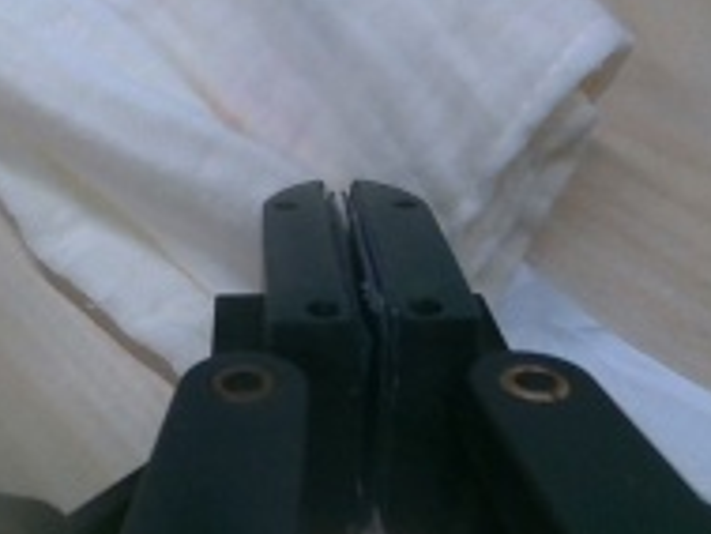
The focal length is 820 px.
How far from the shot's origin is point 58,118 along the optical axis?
107 millimetres

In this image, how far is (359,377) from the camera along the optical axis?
3.08 inches

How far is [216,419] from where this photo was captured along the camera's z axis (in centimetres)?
6.7

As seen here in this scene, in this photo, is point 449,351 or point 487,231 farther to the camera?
point 487,231

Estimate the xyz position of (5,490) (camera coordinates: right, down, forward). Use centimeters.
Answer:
(-4.6, 3.0, 10.6)

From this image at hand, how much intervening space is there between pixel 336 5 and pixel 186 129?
0.03 m

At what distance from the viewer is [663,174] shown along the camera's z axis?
12.5 centimetres

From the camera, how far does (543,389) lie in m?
0.07

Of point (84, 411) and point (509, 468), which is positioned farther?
point (84, 411)

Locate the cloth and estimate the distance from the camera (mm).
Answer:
[223, 35], 118 mm

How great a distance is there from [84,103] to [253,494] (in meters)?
0.07

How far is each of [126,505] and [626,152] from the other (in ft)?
0.30

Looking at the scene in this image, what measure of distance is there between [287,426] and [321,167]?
48mm

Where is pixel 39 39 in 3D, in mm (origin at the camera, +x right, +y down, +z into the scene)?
(-48, -34, 117)

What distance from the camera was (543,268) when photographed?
105mm

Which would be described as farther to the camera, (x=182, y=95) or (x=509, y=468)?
(x=182, y=95)

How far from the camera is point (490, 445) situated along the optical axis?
0.223 feet

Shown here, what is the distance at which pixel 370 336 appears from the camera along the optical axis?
0.266 ft
